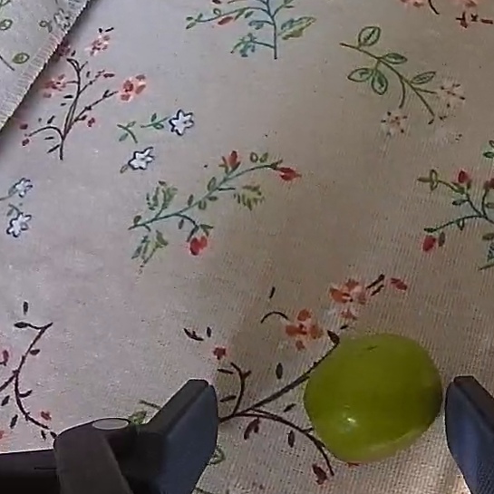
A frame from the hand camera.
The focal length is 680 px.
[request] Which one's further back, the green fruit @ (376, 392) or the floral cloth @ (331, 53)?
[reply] The floral cloth
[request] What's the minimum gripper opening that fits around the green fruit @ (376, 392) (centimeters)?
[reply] 3.0 cm
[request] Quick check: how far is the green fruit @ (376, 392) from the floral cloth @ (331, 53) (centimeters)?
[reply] 13.2 cm
